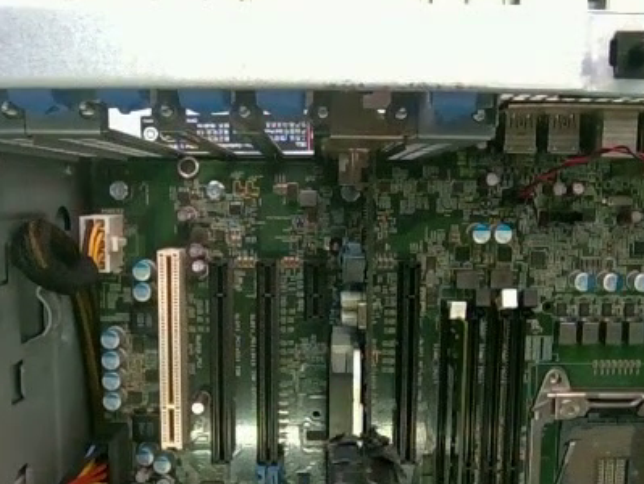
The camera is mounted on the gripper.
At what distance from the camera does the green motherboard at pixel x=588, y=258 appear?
11.0 inches.

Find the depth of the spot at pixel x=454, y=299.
11.0 inches.

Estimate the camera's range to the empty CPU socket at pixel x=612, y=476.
11.2 inches.

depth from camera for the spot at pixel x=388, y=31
4.9 inches.

